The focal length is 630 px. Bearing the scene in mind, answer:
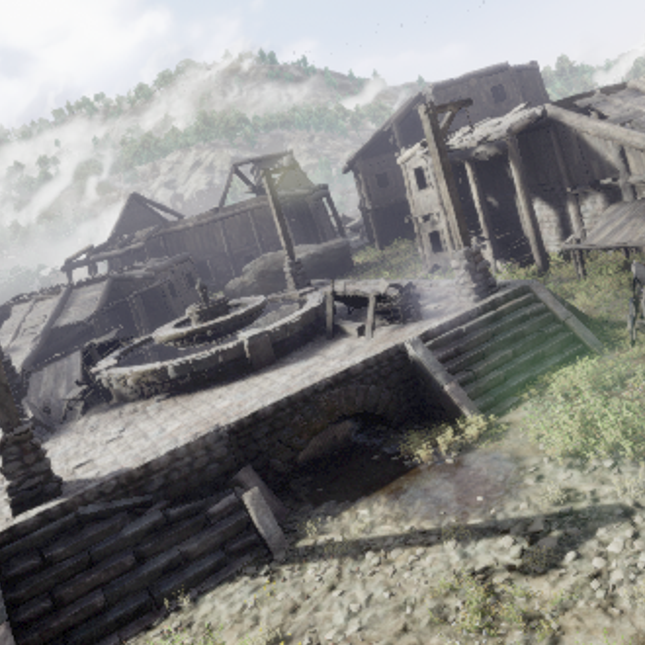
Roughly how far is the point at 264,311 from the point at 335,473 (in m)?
7.63

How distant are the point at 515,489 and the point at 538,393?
3.39 meters

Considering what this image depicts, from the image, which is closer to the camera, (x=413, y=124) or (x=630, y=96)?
(x=630, y=96)

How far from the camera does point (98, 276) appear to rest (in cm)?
3609

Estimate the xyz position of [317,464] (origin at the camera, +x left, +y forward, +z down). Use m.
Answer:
(0.06, 12.73, 2.63)

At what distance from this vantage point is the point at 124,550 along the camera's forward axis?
10152mm

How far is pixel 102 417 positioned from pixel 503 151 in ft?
50.2

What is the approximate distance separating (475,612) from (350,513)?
3.29m

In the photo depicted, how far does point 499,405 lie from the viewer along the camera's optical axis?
41.3 feet

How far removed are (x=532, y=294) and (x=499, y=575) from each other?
7.83 metres

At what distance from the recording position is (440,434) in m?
12.1

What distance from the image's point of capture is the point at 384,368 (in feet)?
42.1

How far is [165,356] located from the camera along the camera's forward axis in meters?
16.7

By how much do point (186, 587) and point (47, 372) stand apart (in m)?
9.54

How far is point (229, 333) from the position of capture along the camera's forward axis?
1639 cm

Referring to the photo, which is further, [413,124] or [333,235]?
[333,235]

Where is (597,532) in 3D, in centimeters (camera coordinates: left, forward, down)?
(-349, 824, 258)

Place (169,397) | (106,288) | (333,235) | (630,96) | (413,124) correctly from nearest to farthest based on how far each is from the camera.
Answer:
(169,397)
(630,96)
(106,288)
(413,124)
(333,235)

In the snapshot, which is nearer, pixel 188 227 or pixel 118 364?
pixel 118 364

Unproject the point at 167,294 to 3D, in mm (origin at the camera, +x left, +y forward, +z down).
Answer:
(7844, 32506, -1664)

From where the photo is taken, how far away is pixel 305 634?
326 inches

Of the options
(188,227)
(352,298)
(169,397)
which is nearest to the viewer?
(169,397)

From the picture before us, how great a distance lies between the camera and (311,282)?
80.7 ft
